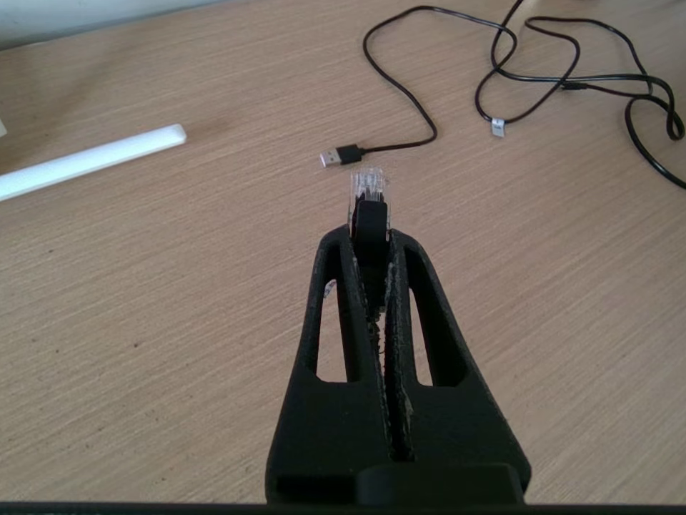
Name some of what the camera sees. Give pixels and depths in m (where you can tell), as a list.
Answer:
- tabletop [121, 322]: 0.262 m
- ethernet cable [369, 214]

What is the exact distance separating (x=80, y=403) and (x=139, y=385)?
31 millimetres

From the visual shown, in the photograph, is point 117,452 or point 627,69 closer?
point 117,452

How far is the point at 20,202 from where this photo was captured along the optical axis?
282mm

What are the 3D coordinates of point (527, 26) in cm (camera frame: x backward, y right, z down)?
(-46.9, 18.3, -22.9)

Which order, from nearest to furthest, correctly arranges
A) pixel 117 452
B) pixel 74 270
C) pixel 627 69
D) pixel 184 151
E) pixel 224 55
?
pixel 117 452 → pixel 74 270 → pixel 184 151 → pixel 224 55 → pixel 627 69

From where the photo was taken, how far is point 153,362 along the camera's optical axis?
0.256 metres

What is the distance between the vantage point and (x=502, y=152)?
1.249 feet

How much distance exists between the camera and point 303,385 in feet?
0.271

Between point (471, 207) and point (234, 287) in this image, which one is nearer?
point (234, 287)

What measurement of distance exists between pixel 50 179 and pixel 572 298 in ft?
1.141

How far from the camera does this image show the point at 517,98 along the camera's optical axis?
1.364 feet

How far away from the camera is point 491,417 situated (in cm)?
7.7

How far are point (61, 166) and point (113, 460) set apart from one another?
172 millimetres

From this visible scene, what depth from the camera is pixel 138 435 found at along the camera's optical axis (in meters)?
0.239

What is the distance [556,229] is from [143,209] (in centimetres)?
29.5

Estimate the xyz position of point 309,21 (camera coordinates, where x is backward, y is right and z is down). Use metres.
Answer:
(-0.409, -0.030, -0.206)

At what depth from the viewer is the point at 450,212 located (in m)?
0.343
